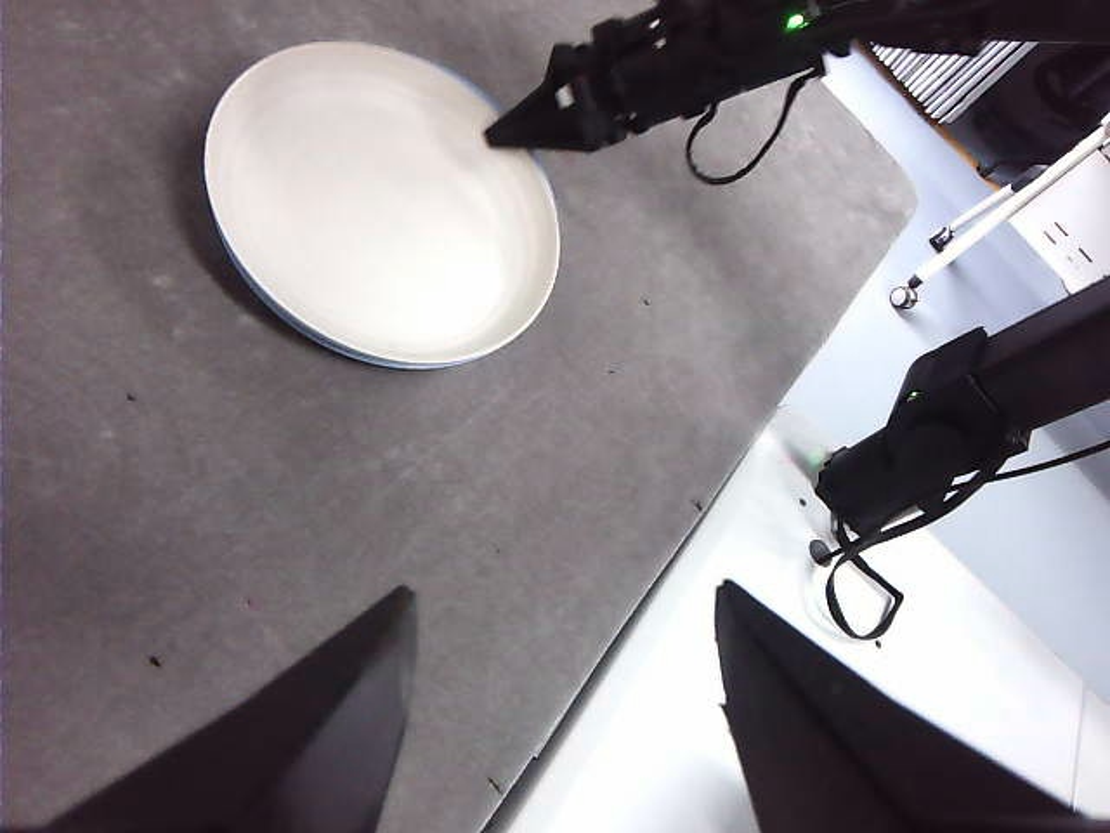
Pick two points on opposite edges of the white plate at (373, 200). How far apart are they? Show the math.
True span ≈ 21.8 cm
Edges: (270, 56), (487, 355)
Apparent span = √((487 − 270)² + (355 − 56)²) = 369 px
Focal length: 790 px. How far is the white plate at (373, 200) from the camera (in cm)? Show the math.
Depth = focal length × true span / apparent span = 790 × 21.8 / 369 = 46.7 cm
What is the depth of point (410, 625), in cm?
11.8
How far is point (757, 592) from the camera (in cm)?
50.9
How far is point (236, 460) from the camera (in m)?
0.379
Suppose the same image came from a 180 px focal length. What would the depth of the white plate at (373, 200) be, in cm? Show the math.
Depth = focal length × true span / apparent span = 180 × 21.8 / 369 = 10.6 cm
